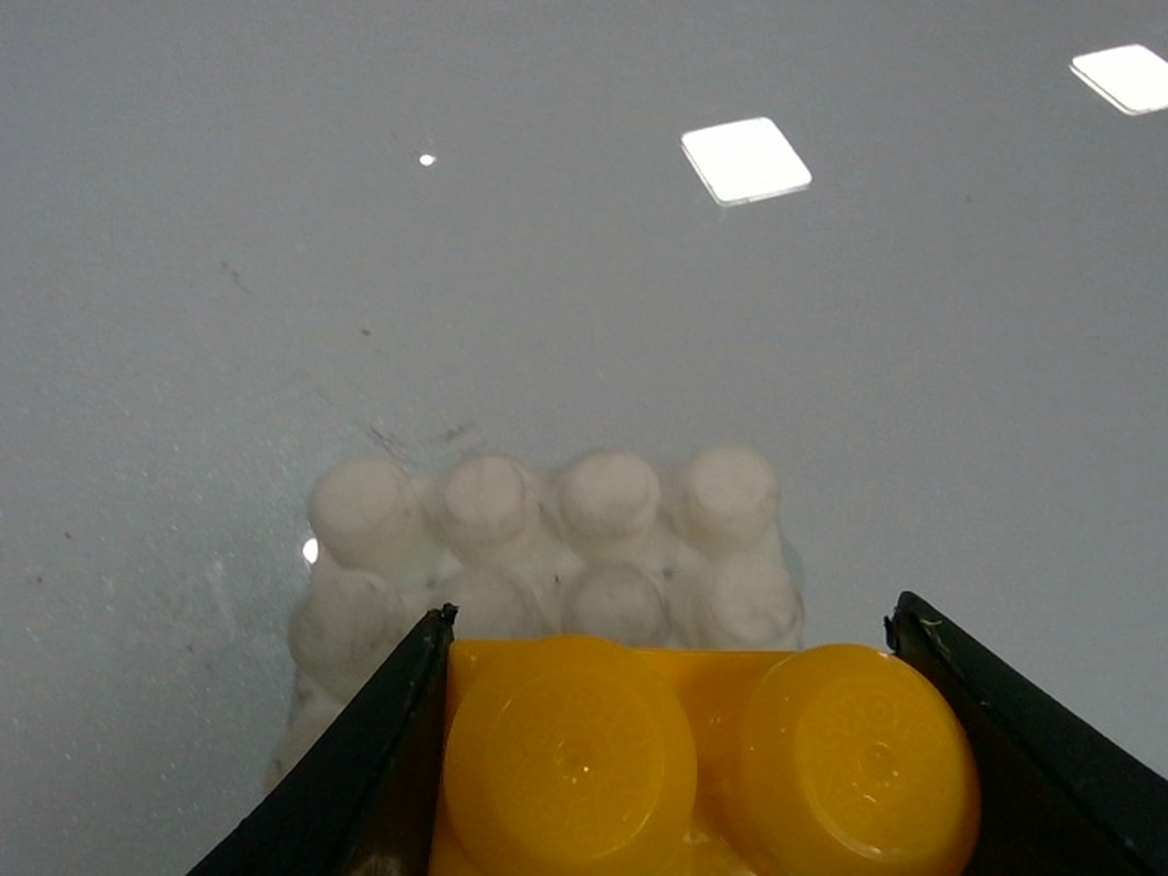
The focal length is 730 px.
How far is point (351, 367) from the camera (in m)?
0.24
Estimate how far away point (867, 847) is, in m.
0.07
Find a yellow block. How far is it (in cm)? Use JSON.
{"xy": [603, 758], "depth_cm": 7.4}
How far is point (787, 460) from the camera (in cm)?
22.4
